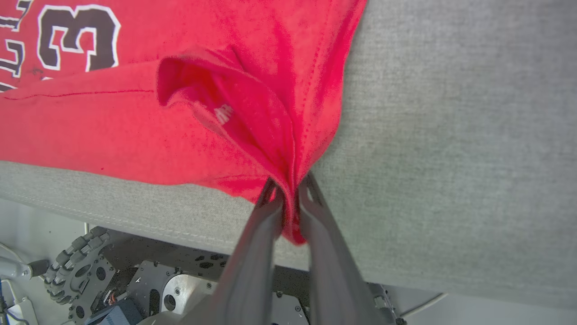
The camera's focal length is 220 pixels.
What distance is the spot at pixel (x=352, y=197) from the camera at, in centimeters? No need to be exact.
12 cm.
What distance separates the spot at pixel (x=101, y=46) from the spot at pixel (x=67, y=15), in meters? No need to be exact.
0.05 m.
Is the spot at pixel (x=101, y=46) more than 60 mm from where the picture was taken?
Yes.
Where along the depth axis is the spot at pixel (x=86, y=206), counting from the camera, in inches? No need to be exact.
7 in.
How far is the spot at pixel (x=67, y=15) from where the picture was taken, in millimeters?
142 mm.
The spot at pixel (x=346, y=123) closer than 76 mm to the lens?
No.
